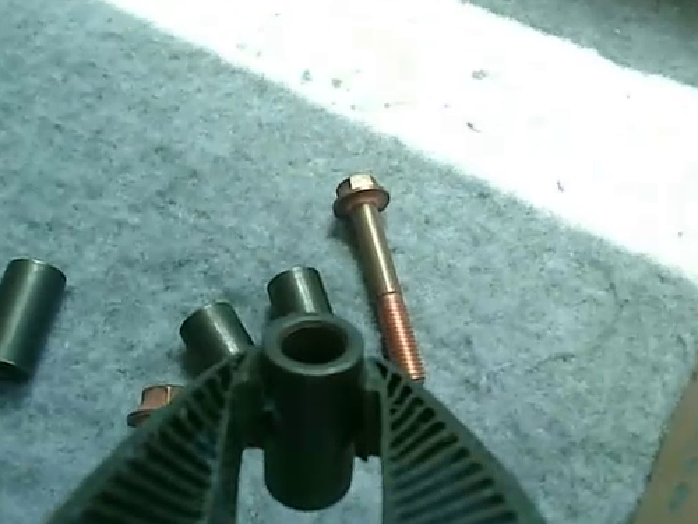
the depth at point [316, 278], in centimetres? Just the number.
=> 20
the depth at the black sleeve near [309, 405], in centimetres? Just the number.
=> 11
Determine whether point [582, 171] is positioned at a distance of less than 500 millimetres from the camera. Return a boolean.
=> True
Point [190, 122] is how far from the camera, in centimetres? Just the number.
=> 25
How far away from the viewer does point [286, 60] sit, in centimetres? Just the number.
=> 27
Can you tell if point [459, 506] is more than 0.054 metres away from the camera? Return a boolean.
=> True
